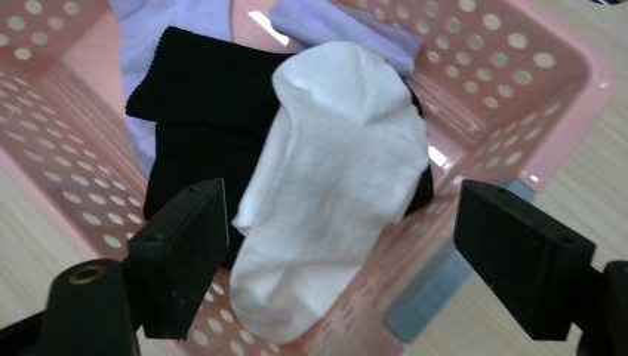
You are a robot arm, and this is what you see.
Which of point (505, 15) and point (329, 272) is at the greater distance from the camera?
=> point (329, 272)
I'd like the distance from the camera to point (209, 319).
=> It's roughly 0.154 m from the lens.
Say the depth of the white sock at (333, 184).
=> It's about 0.171 m away.
Which is farther away in this picture, point (605, 150) or point (428, 220)?
=> Point (605, 150), it's more distant.
What's the distance from my viewpoint to point (608, 192)?
=> Estimated at 0.205 m.
How far away does point (206, 162) sit from the point where this was shot?
=> Looks like 0.187 m.
In the actual world, the white sock at (333, 184) is how far from point (209, 319)?
=> Close to 0.090 m.
How far is it from point (206, 162) over to point (329, 272)?
=> Roughly 0.097 m in a straight line.
